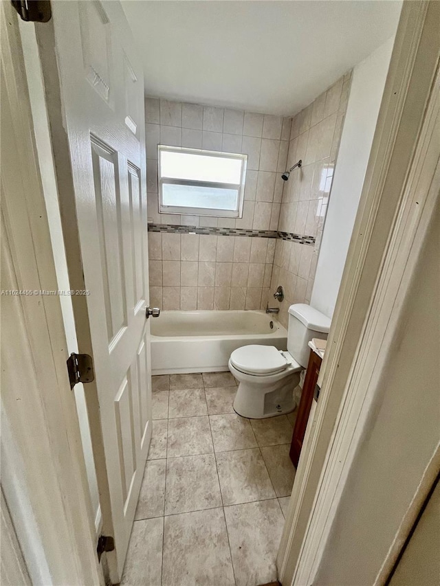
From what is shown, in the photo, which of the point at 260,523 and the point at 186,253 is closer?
the point at 260,523

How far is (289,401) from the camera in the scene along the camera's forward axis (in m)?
1.85

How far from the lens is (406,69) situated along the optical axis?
0.45 m

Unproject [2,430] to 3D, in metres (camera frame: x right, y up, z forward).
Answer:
(-0.35, -0.22, 0.38)

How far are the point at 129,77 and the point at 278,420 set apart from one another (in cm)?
207

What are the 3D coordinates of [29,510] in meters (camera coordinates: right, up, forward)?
(-0.37, -0.42, 0.46)

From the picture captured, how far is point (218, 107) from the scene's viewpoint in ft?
7.14

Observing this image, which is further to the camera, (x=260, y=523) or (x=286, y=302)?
(x=286, y=302)

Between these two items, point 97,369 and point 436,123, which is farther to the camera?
point 97,369

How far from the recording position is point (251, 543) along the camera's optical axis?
1.08 m

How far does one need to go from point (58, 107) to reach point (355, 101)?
1.76 m

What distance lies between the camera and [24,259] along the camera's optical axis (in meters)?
0.40

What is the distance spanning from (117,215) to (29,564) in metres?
0.83

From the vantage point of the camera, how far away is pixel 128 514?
101 cm

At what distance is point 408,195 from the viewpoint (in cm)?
47

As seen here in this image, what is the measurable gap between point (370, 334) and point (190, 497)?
4.21ft

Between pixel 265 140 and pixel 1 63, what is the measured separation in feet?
7.90

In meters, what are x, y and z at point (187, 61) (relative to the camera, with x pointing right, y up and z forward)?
(-0.22, 1.53, 1.57)

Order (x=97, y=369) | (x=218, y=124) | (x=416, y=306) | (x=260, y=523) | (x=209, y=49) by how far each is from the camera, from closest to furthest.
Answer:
(x=416, y=306), (x=97, y=369), (x=260, y=523), (x=209, y=49), (x=218, y=124)

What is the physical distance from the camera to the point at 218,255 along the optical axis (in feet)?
8.37

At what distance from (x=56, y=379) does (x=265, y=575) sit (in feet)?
3.98

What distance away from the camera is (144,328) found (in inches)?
47.0

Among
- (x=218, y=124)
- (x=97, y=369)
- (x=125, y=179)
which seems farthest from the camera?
(x=218, y=124)
